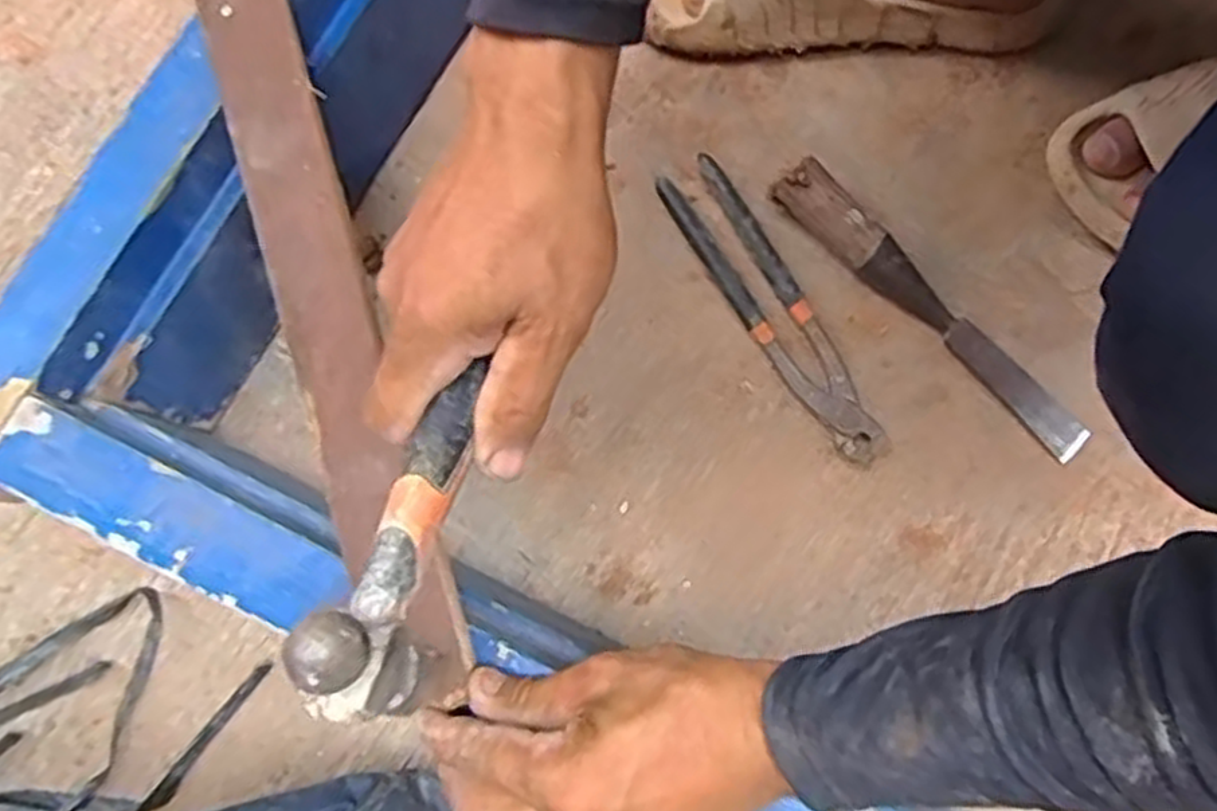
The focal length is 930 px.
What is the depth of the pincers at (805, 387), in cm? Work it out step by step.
Endpoints: (670, 178), (854, 462)
Real span ≈ 21.4 cm
Apparent span = sqrt((854 - 670)^2 + (462 - 178)^2) = 338 px
Depth = focal length * real span / apparent span = 930 * 21.4 / 338 = 58.9 cm
